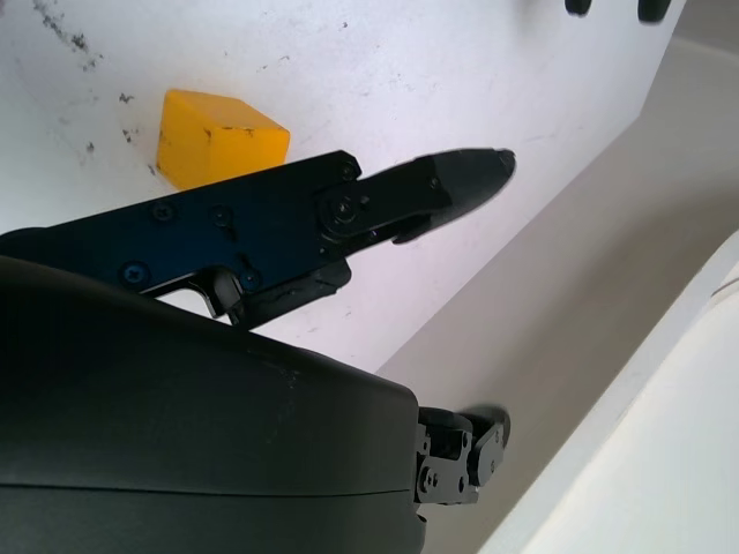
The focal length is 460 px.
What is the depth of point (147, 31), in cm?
21.5
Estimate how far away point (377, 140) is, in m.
0.382
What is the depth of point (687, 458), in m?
0.678
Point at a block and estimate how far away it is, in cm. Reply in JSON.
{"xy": [218, 137], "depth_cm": 21.9}
